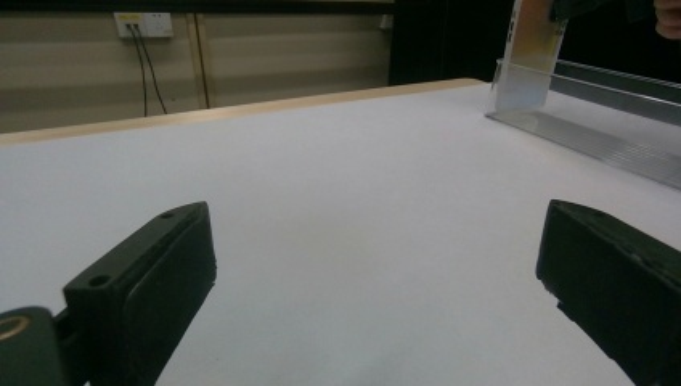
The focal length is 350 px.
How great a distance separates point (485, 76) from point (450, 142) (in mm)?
1048

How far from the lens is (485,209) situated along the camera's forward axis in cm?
28.2

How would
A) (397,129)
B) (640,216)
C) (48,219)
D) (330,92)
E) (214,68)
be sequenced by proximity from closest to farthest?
1. (48,219)
2. (640,216)
3. (397,129)
4. (214,68)
5. (330,92)

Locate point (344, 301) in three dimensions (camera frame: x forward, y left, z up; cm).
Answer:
(19.6, -0.2, -6.1)

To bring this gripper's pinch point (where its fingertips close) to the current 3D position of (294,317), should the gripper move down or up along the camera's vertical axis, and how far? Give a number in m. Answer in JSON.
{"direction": "down", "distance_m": 0.059}

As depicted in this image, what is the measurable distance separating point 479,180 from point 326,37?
153.3 centimetres

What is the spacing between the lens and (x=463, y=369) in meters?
0.17

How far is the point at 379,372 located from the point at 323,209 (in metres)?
0.13

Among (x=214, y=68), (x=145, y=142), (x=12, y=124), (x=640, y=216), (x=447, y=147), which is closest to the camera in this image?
(x=640, y=216)

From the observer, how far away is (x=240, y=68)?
1.49m

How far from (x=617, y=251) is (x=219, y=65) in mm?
1571

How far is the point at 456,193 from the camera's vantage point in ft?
0.98

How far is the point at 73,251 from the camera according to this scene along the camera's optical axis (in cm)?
21.4

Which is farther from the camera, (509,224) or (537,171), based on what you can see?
(537,171)

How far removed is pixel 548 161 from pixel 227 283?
34.0 centimetres

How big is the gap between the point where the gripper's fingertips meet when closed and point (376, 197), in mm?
177

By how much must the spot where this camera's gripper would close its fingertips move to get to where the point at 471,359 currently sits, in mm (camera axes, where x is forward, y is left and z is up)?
(57, -54, -74)

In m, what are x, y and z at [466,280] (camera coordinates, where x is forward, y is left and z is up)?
(0.215, -0.077, -0.054)

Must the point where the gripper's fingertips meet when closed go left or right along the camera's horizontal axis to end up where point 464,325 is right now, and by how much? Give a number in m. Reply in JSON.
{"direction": "right", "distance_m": 0.057}

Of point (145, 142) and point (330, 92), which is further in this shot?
point (330, 92)

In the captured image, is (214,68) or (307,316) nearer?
(307,316)

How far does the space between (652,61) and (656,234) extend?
32.60 inches

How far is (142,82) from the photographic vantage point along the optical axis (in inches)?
50.35

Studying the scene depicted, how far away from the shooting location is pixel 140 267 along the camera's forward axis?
0.205 ft

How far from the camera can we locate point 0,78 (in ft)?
3.48

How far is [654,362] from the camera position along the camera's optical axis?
64 millimetres

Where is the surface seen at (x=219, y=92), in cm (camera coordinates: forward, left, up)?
(148.8, 52.2, 43.2)
